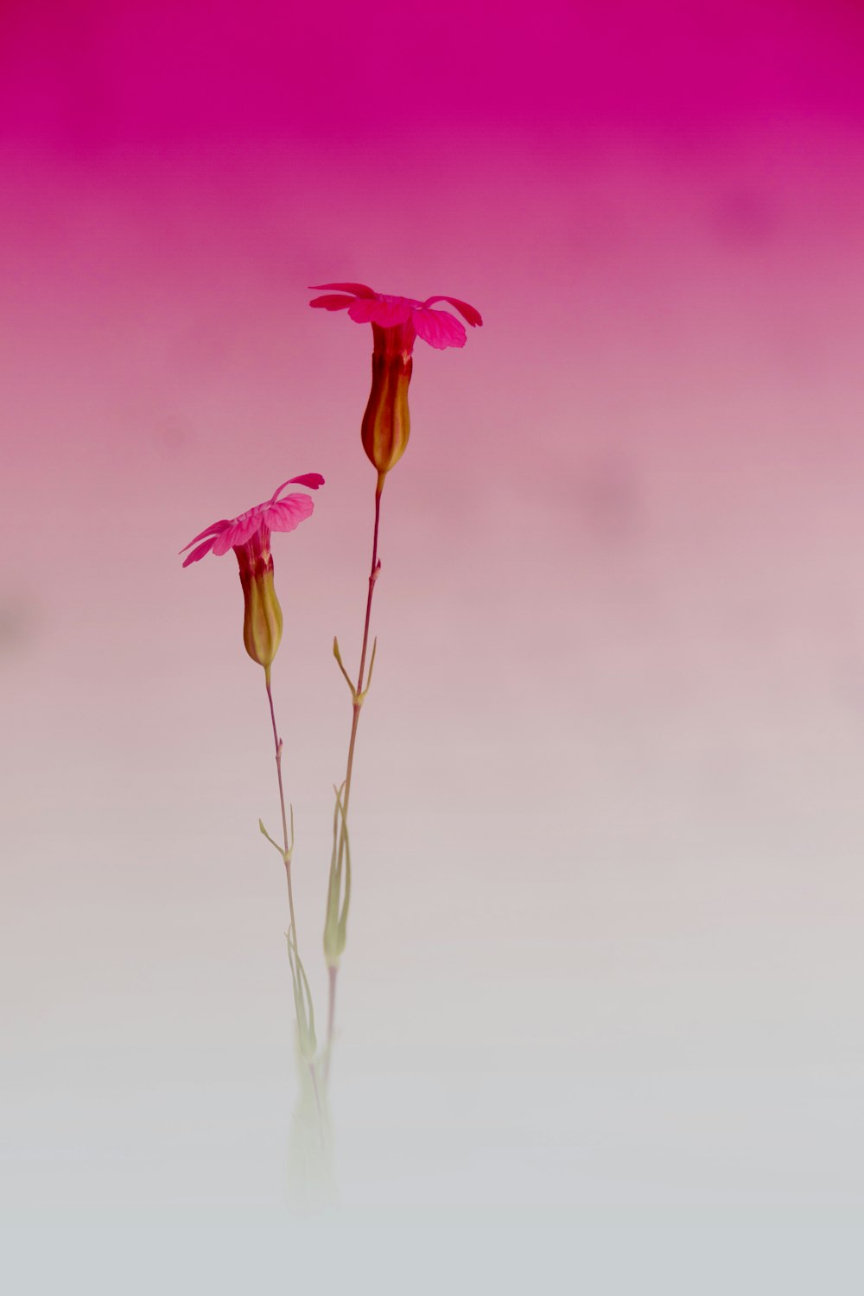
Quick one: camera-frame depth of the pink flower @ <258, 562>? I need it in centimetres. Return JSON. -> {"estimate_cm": 15.0}
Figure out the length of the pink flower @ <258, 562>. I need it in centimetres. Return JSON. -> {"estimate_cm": 2.0}
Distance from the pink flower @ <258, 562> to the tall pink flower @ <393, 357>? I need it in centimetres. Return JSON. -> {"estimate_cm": 2.5}
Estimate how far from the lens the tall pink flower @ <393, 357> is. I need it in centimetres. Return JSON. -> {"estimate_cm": 14.9}
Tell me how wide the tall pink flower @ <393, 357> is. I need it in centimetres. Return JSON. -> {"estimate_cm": 1.6}
